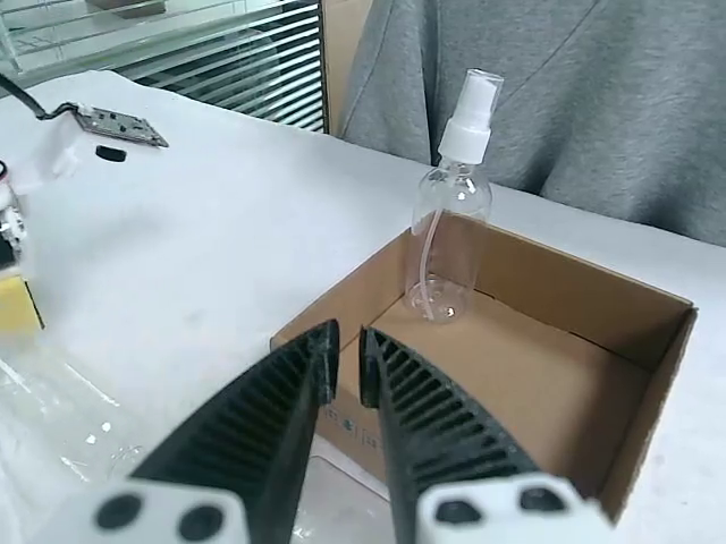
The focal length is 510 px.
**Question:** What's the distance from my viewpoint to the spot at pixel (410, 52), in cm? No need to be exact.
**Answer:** 51 cm

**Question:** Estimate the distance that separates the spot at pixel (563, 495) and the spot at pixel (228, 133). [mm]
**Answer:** 565 mm

